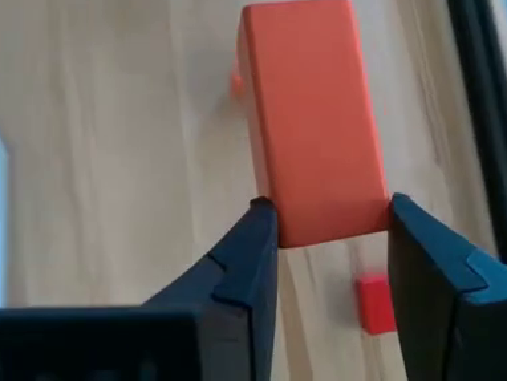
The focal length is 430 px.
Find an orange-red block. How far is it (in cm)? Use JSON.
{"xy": [311, 121], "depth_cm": 10.4}
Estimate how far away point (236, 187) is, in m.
0.254
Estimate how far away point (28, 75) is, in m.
0.244
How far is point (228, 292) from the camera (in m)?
0.062
